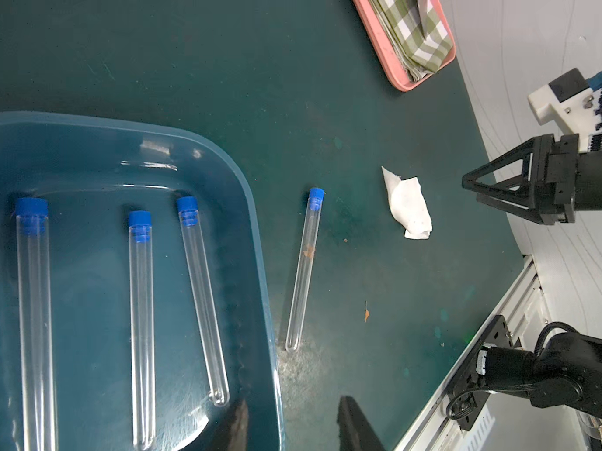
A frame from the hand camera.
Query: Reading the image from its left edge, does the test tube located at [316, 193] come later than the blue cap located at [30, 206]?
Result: Yes
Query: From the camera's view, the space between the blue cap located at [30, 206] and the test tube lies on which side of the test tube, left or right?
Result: Left
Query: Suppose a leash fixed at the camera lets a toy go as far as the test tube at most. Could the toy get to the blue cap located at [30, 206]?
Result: Yes
